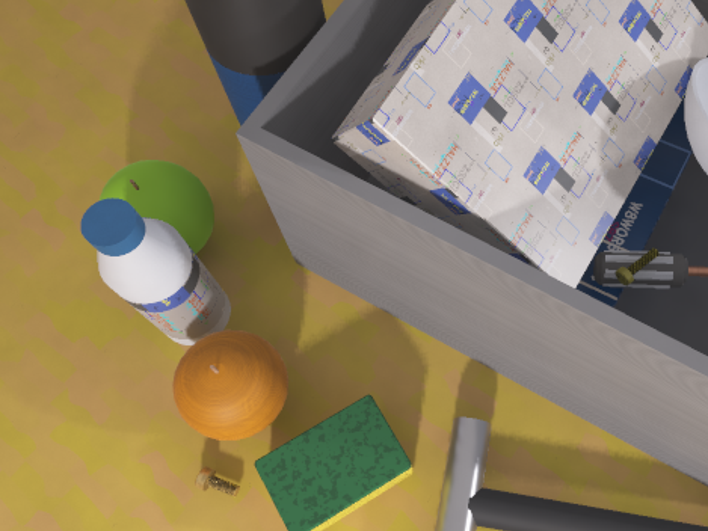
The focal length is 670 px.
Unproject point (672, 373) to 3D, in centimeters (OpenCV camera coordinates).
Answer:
(15.9, 5.4, 31.6)

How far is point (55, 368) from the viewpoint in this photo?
522 millimetres

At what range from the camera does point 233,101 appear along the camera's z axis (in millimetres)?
466

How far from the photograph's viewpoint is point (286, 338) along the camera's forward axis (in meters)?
0.511

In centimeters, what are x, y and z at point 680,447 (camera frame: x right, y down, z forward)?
(20.6, 11.5, 39.7)

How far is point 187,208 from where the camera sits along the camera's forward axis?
496 mm

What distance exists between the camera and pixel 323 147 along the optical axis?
46.0 cm

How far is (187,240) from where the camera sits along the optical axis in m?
0.503

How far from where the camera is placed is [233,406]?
0.431m

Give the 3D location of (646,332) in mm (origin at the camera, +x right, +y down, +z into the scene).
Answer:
(142, 33, 310)

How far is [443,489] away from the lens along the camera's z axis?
0.436 m

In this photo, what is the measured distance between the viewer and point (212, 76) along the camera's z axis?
24.36 inches
